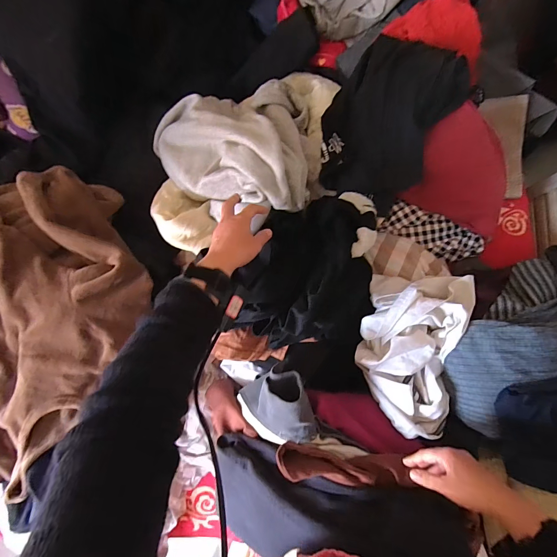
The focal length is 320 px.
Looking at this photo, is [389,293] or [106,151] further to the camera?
[106,151]

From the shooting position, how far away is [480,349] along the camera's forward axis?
0.559 metres

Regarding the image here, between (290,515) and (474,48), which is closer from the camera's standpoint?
(290,515)

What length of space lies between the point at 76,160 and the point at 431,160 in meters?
0.803

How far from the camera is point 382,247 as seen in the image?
0.732 metres

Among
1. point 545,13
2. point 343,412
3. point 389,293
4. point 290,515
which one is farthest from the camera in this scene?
point 545,13

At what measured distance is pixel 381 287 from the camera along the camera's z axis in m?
0.670

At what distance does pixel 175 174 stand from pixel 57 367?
44.9 cm

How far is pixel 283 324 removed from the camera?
1.771 ft

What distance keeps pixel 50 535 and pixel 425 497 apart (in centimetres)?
53.8

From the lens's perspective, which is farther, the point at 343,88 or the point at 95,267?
the point at 343,88

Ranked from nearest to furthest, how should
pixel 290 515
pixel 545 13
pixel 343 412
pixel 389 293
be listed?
pixel 290 515
pixel 343 412
pixel 389 293
pixel 545 13

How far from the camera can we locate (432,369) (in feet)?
1.982

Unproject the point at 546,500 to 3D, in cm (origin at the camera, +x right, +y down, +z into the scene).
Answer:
(48.5, 40.3, 57.7)

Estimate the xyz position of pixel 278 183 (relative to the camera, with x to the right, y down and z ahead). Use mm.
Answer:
(0, -171, 572)

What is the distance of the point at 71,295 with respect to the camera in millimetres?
609

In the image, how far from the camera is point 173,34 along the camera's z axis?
751 mm

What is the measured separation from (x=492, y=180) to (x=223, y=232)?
0.592 meters

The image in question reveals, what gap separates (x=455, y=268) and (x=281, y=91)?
576 millimetres

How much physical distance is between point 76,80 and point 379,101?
631 millimetres

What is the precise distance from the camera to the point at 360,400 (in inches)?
24.31

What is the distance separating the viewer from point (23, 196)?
63.3 cm

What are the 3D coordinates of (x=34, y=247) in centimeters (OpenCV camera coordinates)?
(-48.4, -6.2, 63.2)
